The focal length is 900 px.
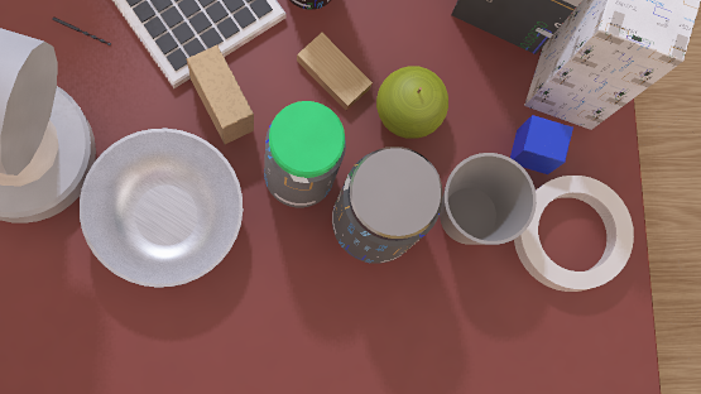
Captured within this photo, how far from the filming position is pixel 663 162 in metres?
1.592

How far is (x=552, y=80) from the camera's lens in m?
0.817

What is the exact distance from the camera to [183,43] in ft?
2.806

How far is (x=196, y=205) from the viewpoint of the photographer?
835 mm

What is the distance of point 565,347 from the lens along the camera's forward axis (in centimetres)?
84.9

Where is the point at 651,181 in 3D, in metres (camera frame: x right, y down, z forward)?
(0.525, -0.027, 1.582)

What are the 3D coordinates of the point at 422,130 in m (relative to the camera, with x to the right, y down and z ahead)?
(0.066, -0.061, 0.832)

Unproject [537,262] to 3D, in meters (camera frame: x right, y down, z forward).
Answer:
(0.174, 0.061, 0.838)

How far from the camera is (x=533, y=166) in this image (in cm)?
86.8

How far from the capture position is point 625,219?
856 millimetres

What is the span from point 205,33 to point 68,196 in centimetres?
20.1

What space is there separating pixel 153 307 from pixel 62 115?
0.631 feet

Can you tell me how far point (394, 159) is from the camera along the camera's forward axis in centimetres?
72.7

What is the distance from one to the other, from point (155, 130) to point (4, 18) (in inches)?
7.81

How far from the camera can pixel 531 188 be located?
31.25 inches
